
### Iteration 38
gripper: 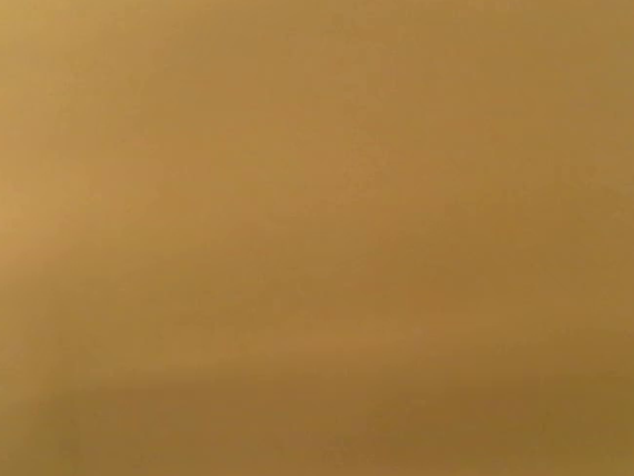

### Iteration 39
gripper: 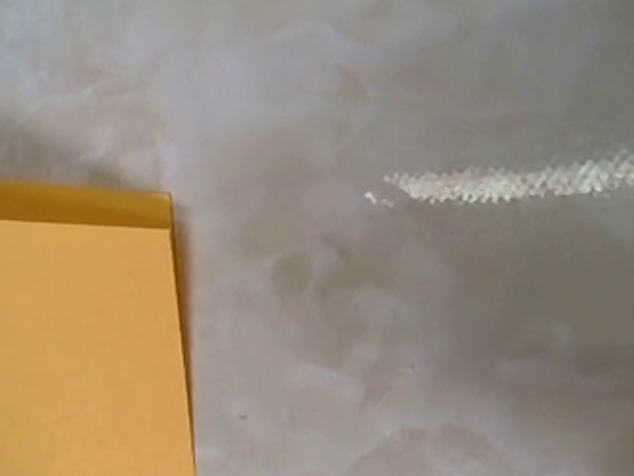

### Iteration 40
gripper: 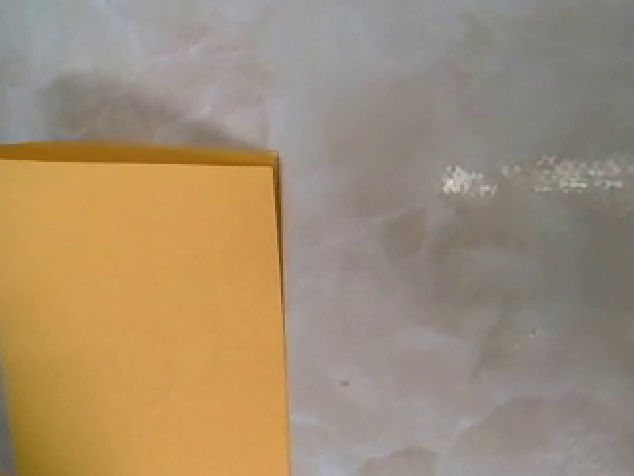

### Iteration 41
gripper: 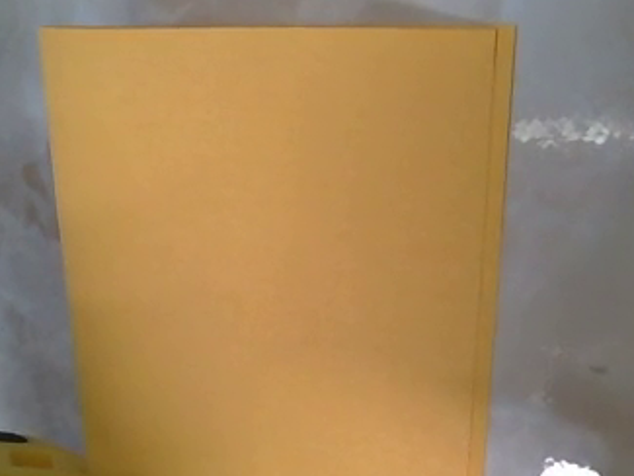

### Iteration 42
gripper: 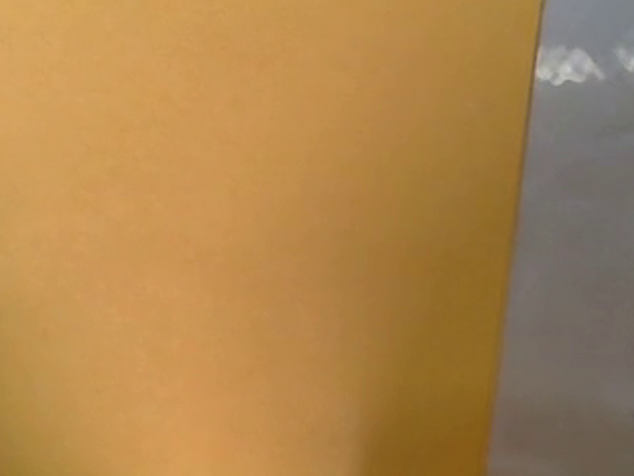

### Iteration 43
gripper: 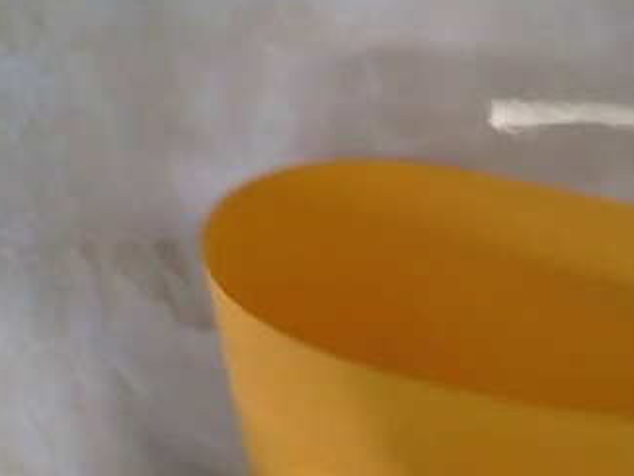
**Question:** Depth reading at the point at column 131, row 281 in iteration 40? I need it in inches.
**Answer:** 6.3 in

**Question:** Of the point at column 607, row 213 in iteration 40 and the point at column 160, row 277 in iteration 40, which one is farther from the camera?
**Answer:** the point at column 160, row 277 in iteration 40

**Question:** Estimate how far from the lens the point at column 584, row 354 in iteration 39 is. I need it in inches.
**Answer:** 3.9 in

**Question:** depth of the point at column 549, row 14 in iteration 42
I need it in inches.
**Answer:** 2.5 in

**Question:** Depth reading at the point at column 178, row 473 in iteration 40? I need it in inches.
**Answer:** 6.5 in

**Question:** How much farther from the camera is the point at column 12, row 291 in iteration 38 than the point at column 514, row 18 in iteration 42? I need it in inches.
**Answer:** 1.9 in

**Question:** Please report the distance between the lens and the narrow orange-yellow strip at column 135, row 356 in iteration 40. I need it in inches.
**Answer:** 6.5 in

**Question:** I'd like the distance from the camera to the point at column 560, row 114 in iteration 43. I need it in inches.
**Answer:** 4.1 in

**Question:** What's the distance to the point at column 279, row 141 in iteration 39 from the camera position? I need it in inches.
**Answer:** 5.0 in

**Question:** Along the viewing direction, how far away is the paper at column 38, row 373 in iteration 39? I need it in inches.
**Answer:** 6.6 in

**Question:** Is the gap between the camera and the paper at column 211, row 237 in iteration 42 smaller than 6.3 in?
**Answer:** yes

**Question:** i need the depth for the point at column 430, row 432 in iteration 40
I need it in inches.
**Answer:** 4.9 in

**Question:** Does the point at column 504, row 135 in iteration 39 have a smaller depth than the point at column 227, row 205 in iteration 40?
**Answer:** yes

